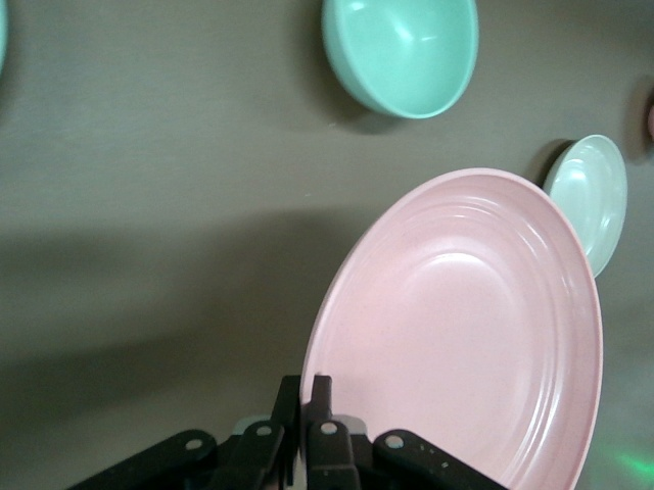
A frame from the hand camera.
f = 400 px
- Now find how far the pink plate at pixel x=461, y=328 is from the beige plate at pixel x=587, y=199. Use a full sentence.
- A string stretched from the beige plate at pixel x=587, y=199 to the pink plate at pixel x=461, y=328 would measure 46.2 centimetres.
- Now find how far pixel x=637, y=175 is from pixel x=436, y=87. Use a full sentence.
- A string stretched from pixel x=436, y=87 to pixel x=637, y=175 would measure 49.6 centimetres.
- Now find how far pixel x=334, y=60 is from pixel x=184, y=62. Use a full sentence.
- A string stretched from pixel x=184, y=62 to pixel x=334, y=60 would measure 10.3 centimetres.
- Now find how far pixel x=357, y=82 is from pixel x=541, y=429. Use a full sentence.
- A string stretched from pixel x=541, y=429 to pixel x=357, y=82 would measure 24.9 centimetres.
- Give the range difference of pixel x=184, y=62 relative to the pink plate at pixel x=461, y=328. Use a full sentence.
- From the viewpoint, pixel x=184, y=62 is farther than the pink plate at pixel x=461, y=328 by approximately 5.8 centimetres.
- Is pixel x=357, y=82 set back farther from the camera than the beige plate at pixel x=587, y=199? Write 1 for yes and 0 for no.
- 0
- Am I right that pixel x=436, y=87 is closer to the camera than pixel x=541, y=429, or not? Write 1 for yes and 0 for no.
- 0
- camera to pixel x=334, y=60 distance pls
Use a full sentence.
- Seen from the camera, pixel x=334, y=60 lies at a depth of 28.5 centimetres.
